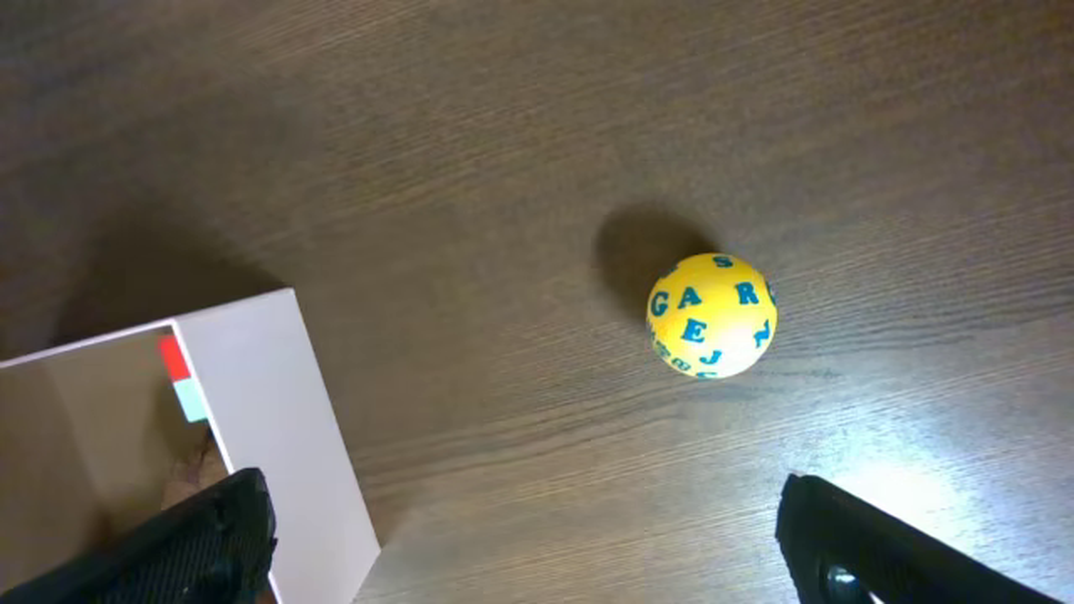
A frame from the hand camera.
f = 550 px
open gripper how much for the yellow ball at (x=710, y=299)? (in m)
0.062 meters
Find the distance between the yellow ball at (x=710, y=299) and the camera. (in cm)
26.3 centimeters
